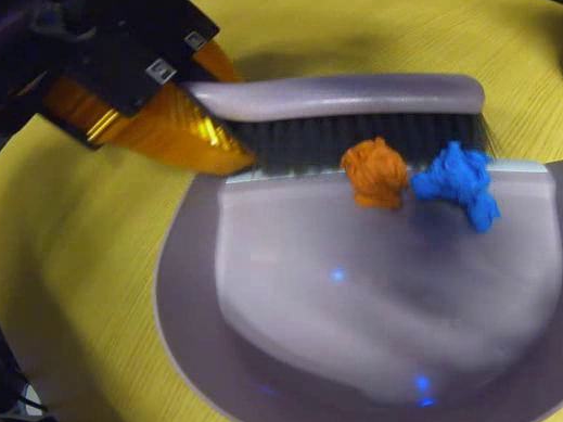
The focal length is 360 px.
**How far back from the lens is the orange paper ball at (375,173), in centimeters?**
16.2 centimeters.

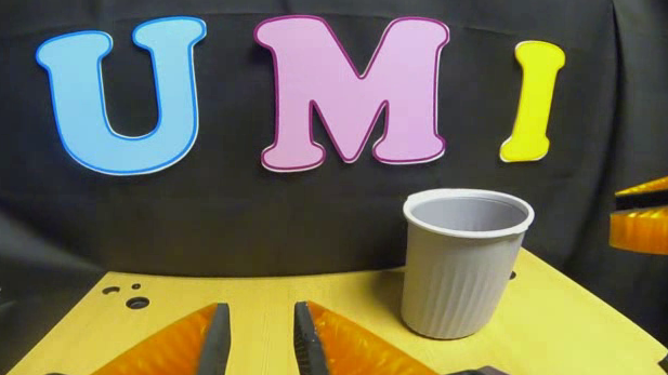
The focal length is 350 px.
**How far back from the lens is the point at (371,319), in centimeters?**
61.8 centimeters.

